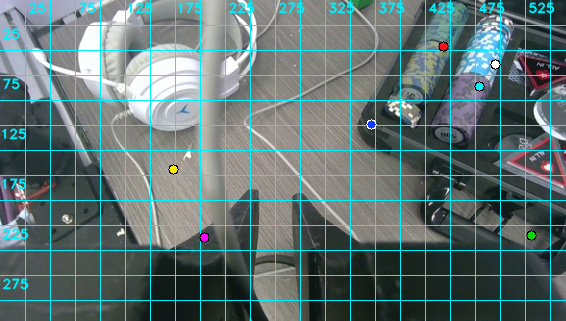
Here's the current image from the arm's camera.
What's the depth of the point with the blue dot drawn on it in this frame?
approx. 30.6cm
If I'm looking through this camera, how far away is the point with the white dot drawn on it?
approx. 30.8cm
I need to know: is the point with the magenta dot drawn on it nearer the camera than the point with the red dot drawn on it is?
yes
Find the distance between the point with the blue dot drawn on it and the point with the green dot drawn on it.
approx. 20.6cm
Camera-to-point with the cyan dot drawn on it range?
approx. 29.5cm
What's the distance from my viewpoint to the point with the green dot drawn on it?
approx. 30.2cm
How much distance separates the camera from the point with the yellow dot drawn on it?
approx. 35.6cm
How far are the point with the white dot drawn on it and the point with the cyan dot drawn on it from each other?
approx. 4.0cm
